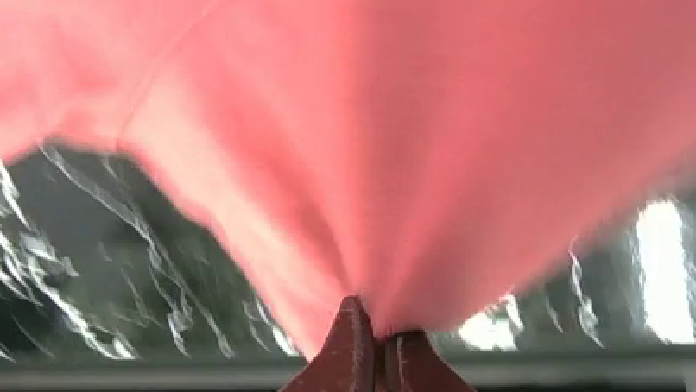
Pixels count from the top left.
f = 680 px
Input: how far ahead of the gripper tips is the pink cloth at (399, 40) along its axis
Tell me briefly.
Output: Estimated 0.083 m.
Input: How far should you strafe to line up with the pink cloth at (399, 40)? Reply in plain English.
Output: 0.005 m right to line up with the pink cloth at (399, 40).
